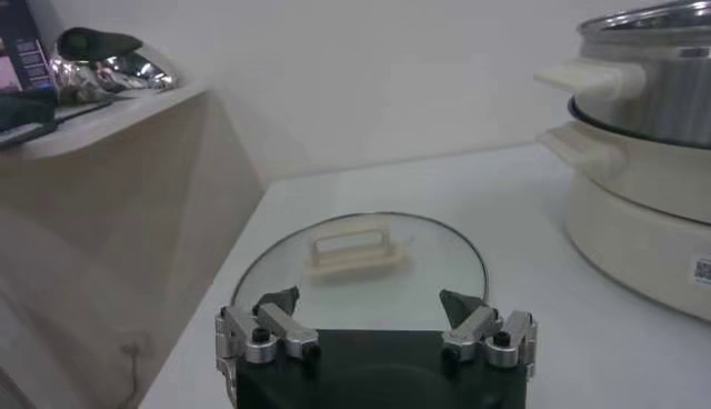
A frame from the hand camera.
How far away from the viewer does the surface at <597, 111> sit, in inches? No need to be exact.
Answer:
The surface at <597, 111> sits about 12 in away.
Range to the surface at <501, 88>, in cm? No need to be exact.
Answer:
It's roughly 63 cm from the lens.
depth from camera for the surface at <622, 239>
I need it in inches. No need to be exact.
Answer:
I'd estimate 12 in.
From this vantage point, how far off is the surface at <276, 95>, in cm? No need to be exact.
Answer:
The depth is 65 cm.
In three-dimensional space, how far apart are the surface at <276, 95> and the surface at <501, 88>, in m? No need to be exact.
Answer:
It's about 0.39 m.
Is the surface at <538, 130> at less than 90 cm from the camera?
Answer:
Yes
